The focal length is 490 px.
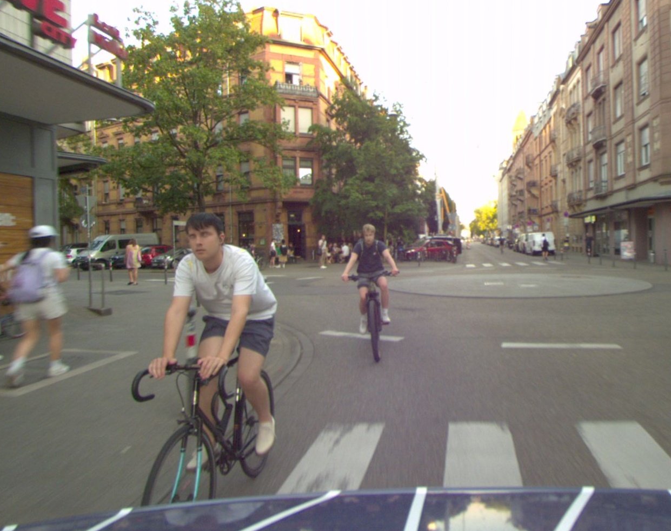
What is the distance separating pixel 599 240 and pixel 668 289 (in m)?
21.8

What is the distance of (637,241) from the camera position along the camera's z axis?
957 inches

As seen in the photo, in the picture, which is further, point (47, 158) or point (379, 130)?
point (379, 130)

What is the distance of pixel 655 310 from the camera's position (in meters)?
9.15

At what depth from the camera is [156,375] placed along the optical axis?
265cm

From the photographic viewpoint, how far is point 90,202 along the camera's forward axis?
23.0 m

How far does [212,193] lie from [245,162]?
6646 millimetres

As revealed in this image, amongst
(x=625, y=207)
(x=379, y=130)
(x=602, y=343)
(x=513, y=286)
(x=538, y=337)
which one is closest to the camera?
(x=602, y=343)

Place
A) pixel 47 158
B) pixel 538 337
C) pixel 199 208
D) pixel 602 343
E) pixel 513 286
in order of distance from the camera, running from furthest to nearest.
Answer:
pixel 199 208 → pixel 513 286 → pixel 47 158 → pixel 538 337 → pixel 602 343

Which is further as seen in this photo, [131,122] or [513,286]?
[513,286]

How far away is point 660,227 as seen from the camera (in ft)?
68.8

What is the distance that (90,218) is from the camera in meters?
23.0

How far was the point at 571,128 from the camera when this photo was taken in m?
38.4

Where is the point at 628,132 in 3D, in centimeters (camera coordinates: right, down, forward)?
(1659, -748, 2496)

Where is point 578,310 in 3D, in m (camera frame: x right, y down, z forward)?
(5.15, 0.96, 9.64)

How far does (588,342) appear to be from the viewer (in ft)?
22.3

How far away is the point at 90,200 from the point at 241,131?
1070 centimetres

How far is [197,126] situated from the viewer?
107 ft

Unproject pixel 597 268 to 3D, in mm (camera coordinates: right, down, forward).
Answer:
(12745, 161, 21937)

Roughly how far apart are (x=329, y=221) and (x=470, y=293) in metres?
22.7

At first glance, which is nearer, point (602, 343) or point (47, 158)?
point (602, 343)

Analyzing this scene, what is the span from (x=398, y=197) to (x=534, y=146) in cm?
3938

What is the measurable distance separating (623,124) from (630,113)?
72.1 inches
